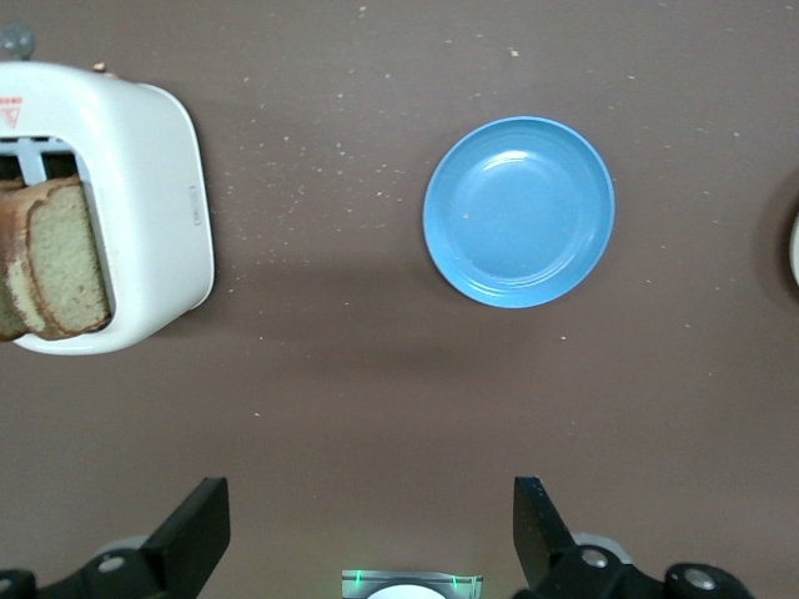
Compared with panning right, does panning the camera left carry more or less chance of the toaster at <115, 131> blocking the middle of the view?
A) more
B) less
A) more
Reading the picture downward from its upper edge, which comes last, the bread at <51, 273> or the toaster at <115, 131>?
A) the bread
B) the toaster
A) the bread
